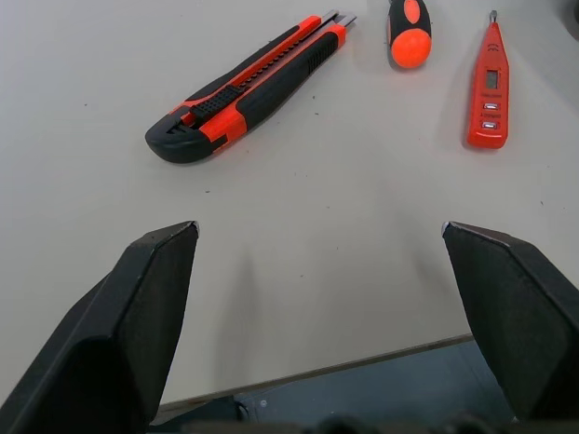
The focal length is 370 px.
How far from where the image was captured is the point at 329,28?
0.730ft

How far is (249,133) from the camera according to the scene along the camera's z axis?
195 millimetres

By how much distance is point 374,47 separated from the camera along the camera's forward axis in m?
0.22

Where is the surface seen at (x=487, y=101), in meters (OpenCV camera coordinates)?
(0.097, -0.057, 0.178)

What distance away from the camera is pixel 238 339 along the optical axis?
0.14 metres

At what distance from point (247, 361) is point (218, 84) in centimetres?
14.4

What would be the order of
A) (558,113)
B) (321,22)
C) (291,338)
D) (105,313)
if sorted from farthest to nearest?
(321,22) → (558,113) → (291,338) → (105,313)

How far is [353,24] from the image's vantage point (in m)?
0.23

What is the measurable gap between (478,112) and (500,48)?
5.4 centimetres

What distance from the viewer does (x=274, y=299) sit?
149 millimetres

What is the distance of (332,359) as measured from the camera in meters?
0.14

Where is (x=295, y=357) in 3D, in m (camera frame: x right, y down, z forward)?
(0.002, 0.053, 0.139)

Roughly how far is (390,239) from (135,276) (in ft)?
0.37

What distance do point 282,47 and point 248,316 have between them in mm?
155

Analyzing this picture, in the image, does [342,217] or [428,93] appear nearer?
[342,217]

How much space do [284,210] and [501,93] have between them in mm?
122

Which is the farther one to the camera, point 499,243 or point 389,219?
point 389,219

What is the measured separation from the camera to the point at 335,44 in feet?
0.72

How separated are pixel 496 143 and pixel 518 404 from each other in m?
0.13

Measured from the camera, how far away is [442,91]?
0.644ft

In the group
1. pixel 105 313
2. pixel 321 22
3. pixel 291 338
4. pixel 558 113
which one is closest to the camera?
pixel 105 313

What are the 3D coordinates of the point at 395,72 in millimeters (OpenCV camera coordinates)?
(60, -82, 208)

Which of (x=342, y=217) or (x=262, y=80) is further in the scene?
(x=262, y=80)
